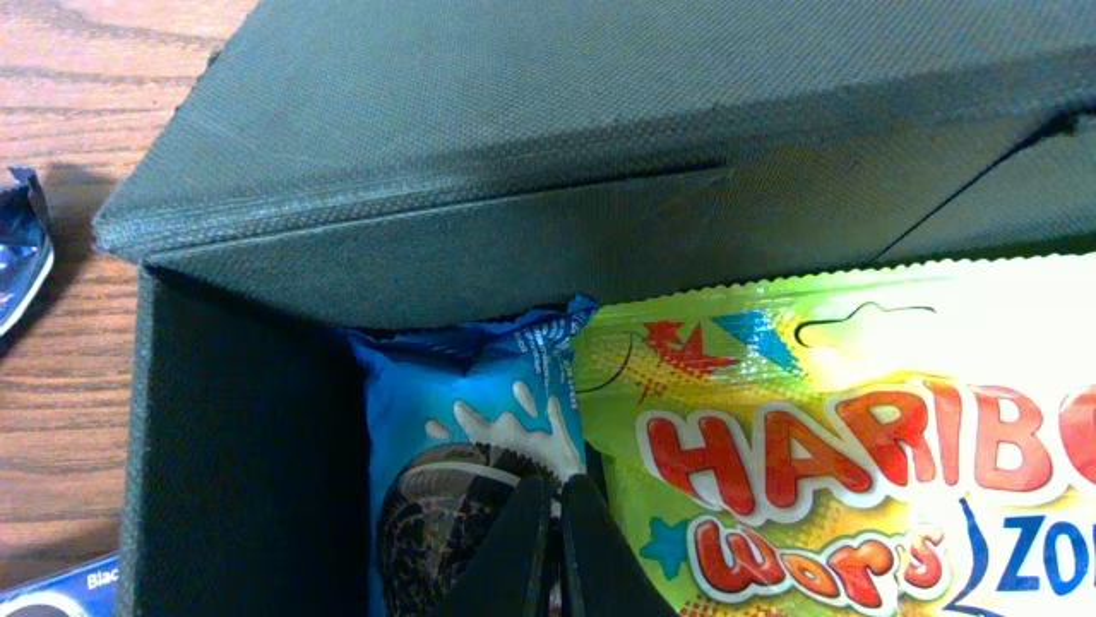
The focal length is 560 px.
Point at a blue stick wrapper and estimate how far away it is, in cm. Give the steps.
Position in the image: (473, 422)
Edge pixels: (370, 466), (582, 449)
Apparent size = √((582 − 370)² + (466 − 449)²) = 213 px
True size ≈ 3.7 cm
Distance = focal length × true size / apparent size = 560 × 3.7 / 213 = 9.7 cm
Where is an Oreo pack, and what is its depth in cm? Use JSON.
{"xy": [74, 593], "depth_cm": 11.7}
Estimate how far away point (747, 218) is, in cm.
8.6
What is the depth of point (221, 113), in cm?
8.0
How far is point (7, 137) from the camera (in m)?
0.176
